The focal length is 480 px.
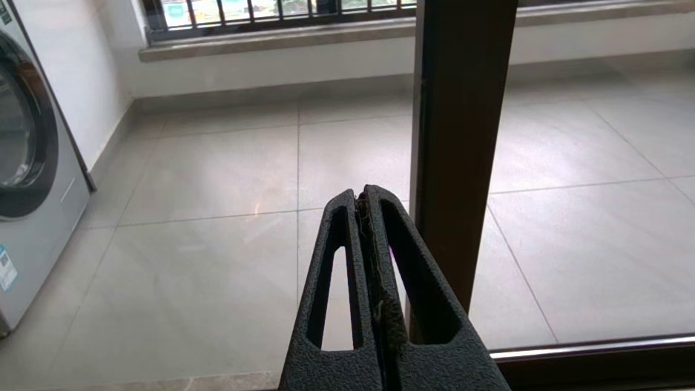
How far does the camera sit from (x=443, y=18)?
0.485 m

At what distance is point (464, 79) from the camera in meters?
0.520

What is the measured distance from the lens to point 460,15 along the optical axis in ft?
1.584

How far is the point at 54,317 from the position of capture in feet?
3.939

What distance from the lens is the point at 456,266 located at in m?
0.682

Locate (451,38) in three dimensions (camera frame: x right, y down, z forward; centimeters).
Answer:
(10.3, -15.6, 49.5)

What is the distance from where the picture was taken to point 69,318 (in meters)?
1.196

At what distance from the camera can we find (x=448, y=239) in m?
0.651

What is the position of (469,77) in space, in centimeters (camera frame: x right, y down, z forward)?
(12.7, -12.3, 51.9)

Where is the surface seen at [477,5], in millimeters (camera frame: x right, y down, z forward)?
(124, -183, 478)

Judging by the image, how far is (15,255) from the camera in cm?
111.6

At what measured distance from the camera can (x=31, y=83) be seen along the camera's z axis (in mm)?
1230
